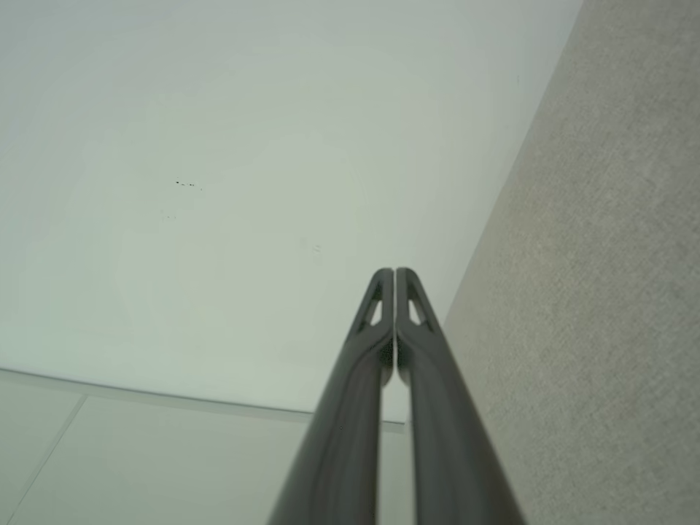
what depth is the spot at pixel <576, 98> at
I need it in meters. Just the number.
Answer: 0.260
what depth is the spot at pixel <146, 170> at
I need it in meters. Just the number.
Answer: 0.638
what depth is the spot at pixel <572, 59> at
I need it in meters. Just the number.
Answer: 0.281
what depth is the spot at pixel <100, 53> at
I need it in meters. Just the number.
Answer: 0.543
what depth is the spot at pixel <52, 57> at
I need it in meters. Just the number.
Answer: 0.546
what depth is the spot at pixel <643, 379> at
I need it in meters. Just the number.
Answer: 0.157
